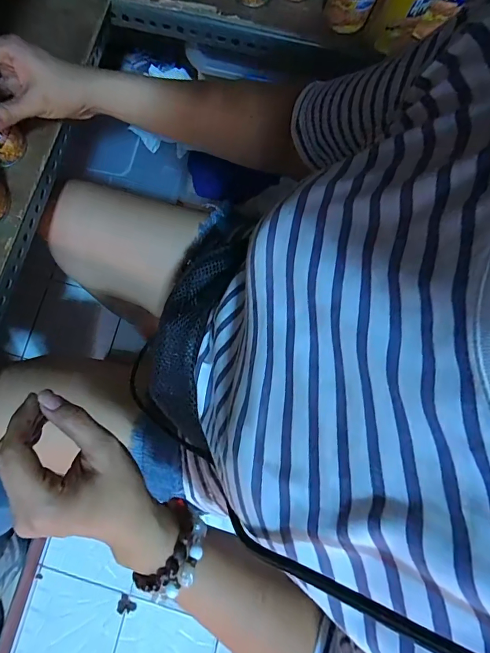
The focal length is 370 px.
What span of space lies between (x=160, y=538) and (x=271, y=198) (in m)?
0.588

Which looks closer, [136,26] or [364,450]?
[364,450]

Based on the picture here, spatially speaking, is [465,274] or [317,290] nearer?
[465,274]

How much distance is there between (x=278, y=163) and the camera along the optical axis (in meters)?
0.402

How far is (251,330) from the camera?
0.244 m

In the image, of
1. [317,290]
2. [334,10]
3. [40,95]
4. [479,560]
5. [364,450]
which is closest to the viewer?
[479,560]

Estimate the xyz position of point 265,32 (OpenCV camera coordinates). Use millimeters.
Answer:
(22, -367, 417)

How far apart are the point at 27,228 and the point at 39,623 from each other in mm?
900

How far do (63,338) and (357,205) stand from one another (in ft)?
3.012

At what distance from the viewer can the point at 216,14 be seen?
40.4cm

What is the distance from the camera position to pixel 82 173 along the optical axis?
1.903ft

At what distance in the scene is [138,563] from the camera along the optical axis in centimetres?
28.9

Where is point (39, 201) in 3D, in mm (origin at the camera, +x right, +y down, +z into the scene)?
(-244, -150, 390)

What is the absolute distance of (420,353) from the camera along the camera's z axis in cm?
17.5

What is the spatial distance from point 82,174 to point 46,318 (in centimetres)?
46.5

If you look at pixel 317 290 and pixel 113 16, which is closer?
pixel 317 290

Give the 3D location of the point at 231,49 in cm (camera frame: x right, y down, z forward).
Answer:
(-2.1, -37.7, 45.3)

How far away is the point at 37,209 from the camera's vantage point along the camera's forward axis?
391 mm

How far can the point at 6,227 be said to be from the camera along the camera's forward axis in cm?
35.4

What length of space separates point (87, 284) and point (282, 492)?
1.409 feet

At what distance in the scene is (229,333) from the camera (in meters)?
0.318

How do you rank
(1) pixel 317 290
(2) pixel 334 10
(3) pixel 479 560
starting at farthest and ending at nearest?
(2) pixel 334 10, (1) pixel 317 290, (3) pixel 479 560

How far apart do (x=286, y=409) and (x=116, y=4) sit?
0.530 metres
